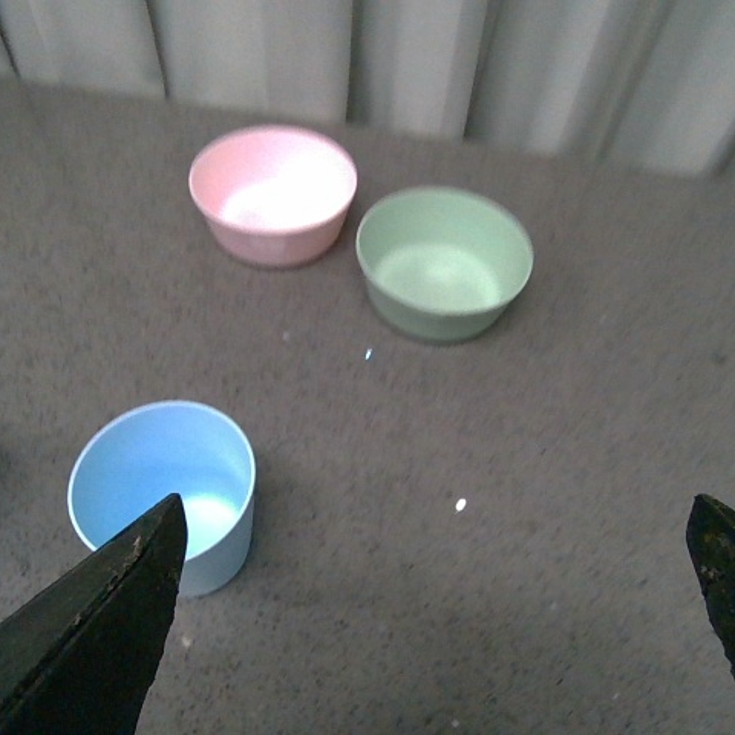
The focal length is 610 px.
**How far do I shift left or right to line up with the blue cup located at (166, 447) (centimeters)? Leave out the unit. Use signs: + is right.**
-11.2

**Along the approach direction, how far must the gripper still advance to reach the blue cup located at (166, 447) (centimeters)? Leave out the unit.**
16.6

